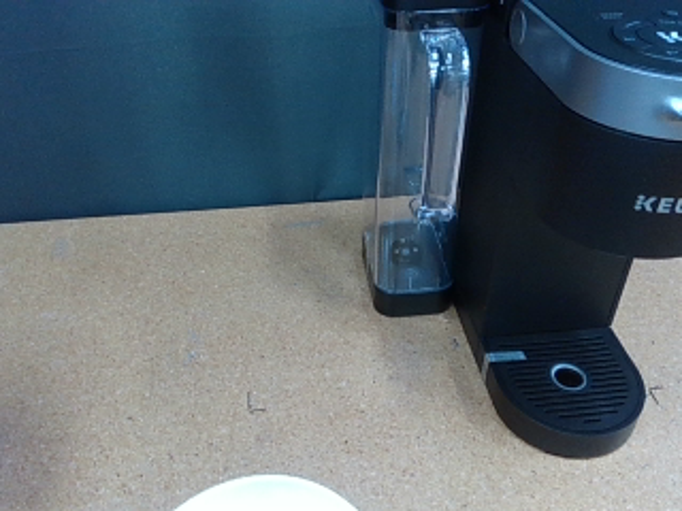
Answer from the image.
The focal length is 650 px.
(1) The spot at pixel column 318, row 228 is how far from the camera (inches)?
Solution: 29.4 inches
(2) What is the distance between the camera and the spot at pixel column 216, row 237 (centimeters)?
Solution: 73.1 centimeters
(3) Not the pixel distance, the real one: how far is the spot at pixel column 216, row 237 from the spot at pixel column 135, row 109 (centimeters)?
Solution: 16.1 centimeters
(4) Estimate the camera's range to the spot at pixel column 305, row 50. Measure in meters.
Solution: 0.698 meters
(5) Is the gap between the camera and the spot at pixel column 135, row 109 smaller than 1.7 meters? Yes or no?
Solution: yes
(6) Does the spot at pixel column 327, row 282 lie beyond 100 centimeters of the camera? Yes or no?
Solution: no
